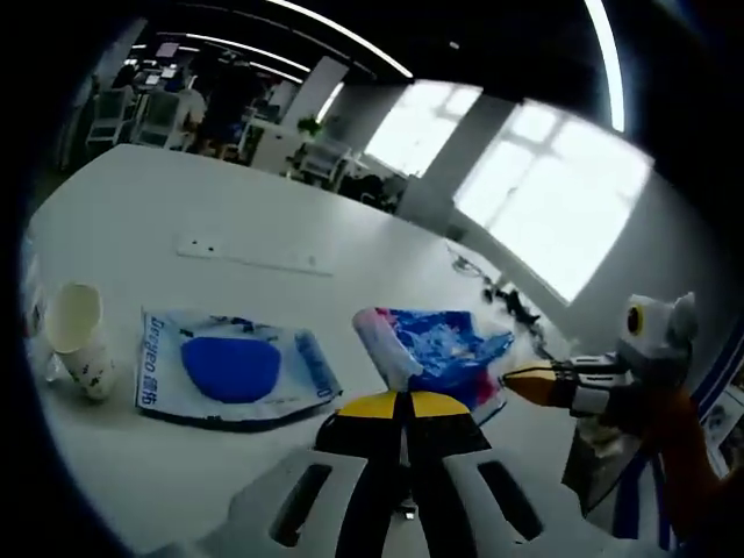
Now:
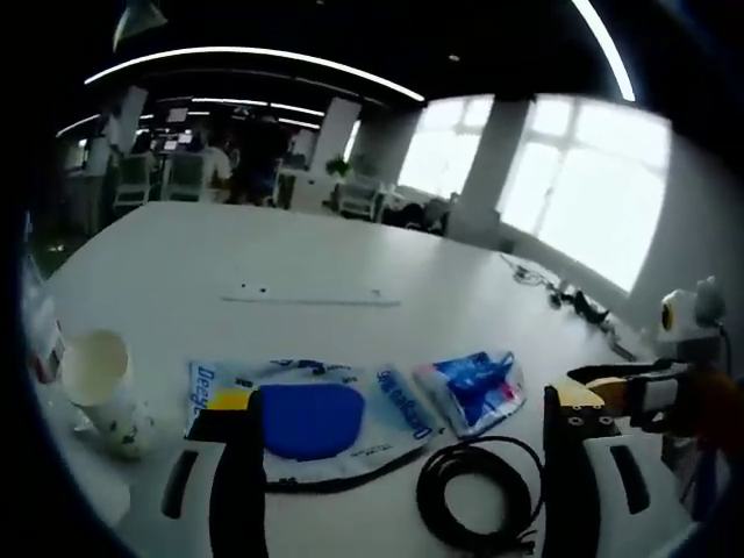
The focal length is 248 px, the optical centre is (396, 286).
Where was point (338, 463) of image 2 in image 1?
[255, 407]
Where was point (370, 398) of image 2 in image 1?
[286, 356]
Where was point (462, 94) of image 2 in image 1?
[451, 80]
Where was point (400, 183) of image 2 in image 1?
[367, 152]
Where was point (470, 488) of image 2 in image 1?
hidden
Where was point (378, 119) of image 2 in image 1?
[361, 85]
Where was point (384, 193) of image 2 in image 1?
[348, 160]
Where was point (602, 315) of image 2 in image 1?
[533, 318]
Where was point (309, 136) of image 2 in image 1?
[289, 89]
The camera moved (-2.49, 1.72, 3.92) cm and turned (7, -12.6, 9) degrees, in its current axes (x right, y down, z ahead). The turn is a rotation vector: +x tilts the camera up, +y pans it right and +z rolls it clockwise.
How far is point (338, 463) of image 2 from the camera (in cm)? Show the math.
Same point in image 1: (255, 407)
Lens distortion: too large to triangulate
Depth: about 14.6 cm
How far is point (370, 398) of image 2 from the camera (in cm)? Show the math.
Same point in image 1: (286, 356)
Lens distortion: too large to triangulate
Depth: about 21.8 cm
